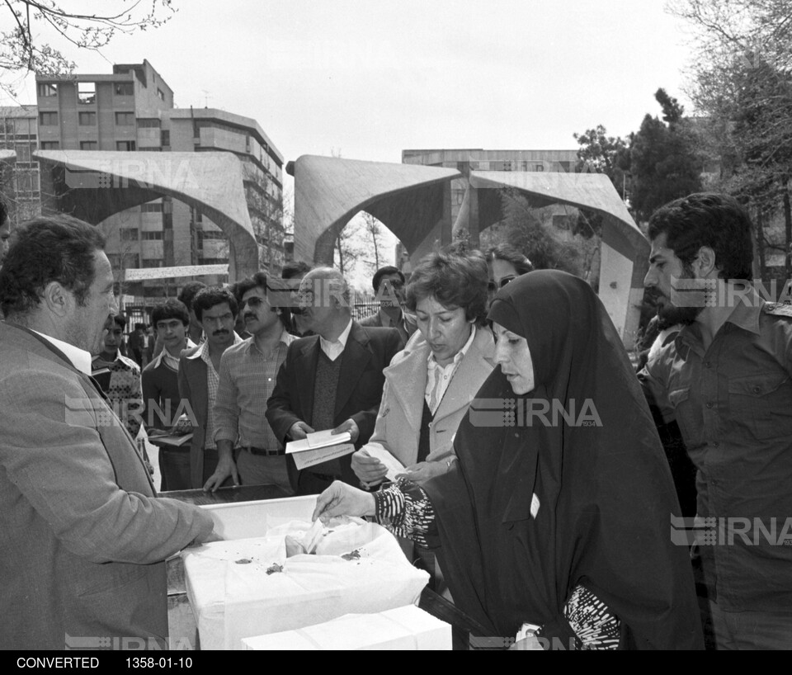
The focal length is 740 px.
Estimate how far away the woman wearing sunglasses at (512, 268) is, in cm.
432.4
